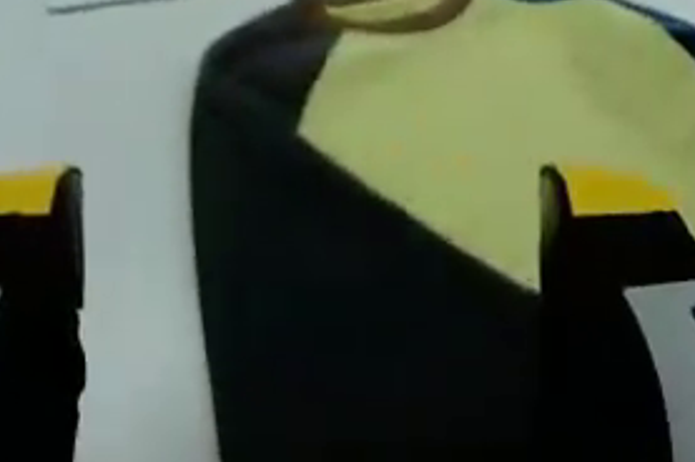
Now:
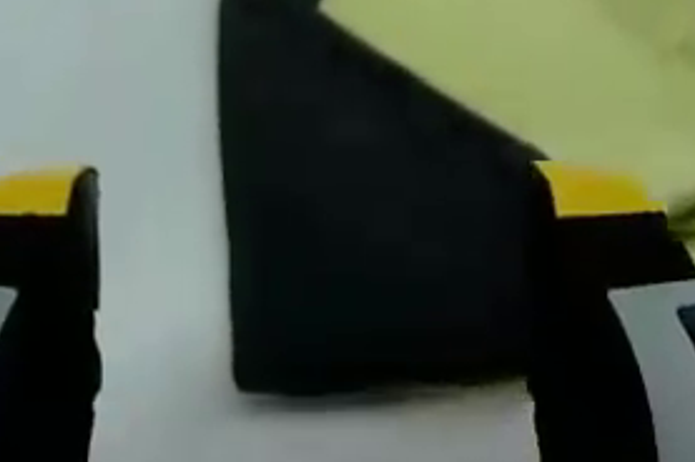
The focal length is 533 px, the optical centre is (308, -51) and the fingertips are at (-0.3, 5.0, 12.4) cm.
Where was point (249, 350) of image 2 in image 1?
out of view
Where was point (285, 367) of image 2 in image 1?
out of view
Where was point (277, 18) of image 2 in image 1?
[255, 144]
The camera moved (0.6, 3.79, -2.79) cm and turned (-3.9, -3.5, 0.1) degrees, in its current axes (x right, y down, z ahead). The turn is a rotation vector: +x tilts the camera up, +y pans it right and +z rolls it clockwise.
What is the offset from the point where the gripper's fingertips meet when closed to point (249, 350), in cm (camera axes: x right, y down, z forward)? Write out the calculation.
Same point in image 1: out of view, so can't triangulate
Depth ~ 12.9 cm
Right of the camera ~ -1.8 cm
Down from the camera ~ 12.3 cm
Offset = (right, down, depth) - fingertips = (-1.8, 12.3, 12.9) - (-0.3, 5.0, 12.4) = (-1.5, 7.3, 0.5) cm
Would closing now pinch that exact spot? no
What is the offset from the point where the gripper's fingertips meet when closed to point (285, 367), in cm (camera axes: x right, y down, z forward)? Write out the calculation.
Same point in image 1: out of view, so can't triangulate
Depth ~ 12.3 cm
Right of the camera ~ -0.7 cm
Down from the camera ~ 12.5 cm
Offset = (right, down, depth) - fingertips = (-0.7, 12.5, 12.3) - (-0.3, 5.0, 12.4) = (-0.4, 7.5, -0.1) cm
Would closing now pinch that exact spot? no
